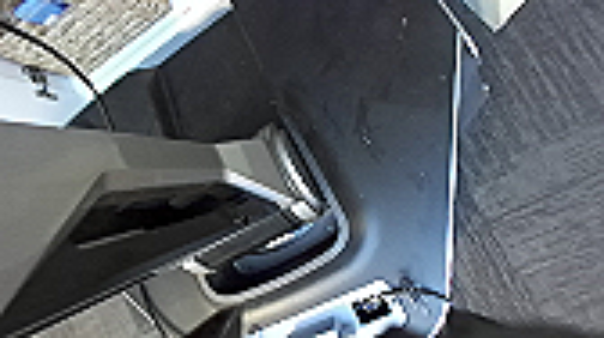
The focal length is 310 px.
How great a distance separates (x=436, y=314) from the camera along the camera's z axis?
1.128ft

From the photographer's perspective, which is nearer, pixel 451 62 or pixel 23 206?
pixel 23 206

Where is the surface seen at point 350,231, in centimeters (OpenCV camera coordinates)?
(6.9, 7.2, 37.8)

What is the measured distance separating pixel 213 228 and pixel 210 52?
393 millimetres

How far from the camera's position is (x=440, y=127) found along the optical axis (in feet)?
1.176

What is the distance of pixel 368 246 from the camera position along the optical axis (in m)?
0.372

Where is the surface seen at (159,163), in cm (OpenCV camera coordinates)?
(-8.2, -0.5, 19.1)

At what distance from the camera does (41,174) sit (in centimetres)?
12.3

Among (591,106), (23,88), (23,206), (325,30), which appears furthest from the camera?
(23,88)

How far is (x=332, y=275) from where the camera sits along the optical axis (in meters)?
0.379

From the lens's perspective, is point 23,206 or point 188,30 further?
point 188,30

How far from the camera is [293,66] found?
17.15 inches

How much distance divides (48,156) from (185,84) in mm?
434

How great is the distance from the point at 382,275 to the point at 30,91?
31.18 inches

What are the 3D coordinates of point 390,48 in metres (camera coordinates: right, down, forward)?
(0.119, -0.152, 0.386)

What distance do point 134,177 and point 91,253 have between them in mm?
47

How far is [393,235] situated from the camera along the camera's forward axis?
1.200 feet

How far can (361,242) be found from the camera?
0.374 metres

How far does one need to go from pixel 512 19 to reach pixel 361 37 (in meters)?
0.387

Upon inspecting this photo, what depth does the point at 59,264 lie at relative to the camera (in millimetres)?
121

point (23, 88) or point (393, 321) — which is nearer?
point (393, 321)

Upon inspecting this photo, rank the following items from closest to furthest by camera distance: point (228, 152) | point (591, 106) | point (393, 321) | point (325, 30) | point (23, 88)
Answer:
point (228, 152) → point (393, 321) → point (325, 30) → point (591, 106) → point (23, 88)

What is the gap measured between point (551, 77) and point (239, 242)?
628 mm
